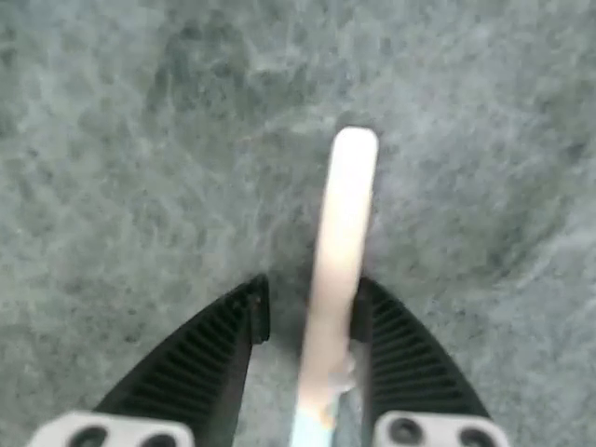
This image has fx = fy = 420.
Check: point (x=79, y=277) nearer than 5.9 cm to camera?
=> no
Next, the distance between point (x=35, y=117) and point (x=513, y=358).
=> 15.0 cm
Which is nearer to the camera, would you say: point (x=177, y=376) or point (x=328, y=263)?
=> point (x=177, y=376)
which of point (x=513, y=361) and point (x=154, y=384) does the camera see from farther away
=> point (x=513, y=361)
